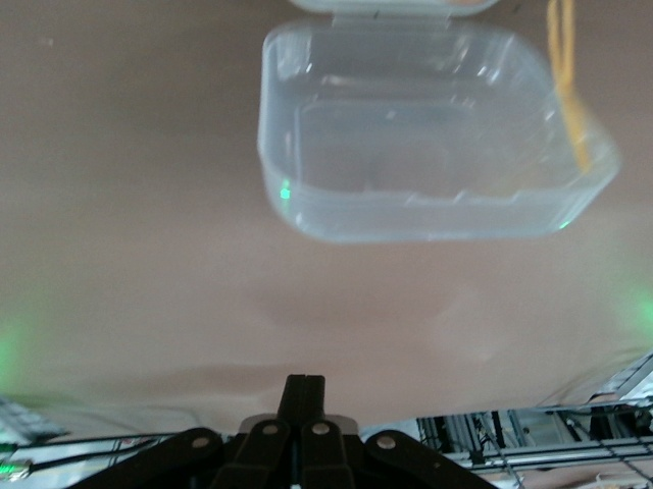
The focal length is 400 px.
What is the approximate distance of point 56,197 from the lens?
24.9 cm

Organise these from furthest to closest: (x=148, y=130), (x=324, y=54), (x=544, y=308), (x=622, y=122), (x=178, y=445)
(x=544, y=308), (x=622, y=122), (x=148, y=130), (x=324, y=54), (x=178, y=445)

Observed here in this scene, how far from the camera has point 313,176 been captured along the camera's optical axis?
0.257 metres

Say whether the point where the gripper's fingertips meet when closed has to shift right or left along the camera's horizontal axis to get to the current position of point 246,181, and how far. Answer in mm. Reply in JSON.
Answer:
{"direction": "left", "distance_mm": 43}

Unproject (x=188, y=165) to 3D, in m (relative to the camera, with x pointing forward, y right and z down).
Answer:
(0.240, -0.086, -0.051)

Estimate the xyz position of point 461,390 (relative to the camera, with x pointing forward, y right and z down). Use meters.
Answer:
(0.618, 0.207, 0.223)

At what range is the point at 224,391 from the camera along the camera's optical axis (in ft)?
1.743

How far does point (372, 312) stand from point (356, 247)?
0.355ft

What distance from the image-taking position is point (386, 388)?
0.580 metres

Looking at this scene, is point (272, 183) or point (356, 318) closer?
point (272, 183)

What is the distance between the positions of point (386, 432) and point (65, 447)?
0.717 meters

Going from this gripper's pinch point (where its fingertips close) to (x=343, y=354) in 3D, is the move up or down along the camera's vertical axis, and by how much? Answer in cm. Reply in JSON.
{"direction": "down", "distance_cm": 6.3}

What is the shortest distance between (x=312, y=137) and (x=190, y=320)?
235 mm

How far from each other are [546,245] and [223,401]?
1.505 feet

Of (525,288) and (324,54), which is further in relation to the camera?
(525,288)

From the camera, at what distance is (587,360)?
566 mm

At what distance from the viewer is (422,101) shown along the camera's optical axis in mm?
222

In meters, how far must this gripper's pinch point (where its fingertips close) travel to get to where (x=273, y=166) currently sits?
0.141

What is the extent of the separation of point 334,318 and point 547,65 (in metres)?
0.280

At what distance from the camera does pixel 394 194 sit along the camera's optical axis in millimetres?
273

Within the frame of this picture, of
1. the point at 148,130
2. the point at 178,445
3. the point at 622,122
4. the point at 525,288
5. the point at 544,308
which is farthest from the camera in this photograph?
the point at 544,308

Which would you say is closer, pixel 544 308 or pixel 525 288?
pixel 525 288

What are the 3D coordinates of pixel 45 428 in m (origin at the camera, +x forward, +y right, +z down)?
(0.585, -0.424, 0.268)

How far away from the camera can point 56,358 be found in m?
0.417

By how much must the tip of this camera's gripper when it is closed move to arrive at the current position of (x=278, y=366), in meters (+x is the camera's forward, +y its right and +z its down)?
(0.318, -0.053, 0.081)

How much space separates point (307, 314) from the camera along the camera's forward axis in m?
0.393

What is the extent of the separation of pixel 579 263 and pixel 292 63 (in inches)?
12.71
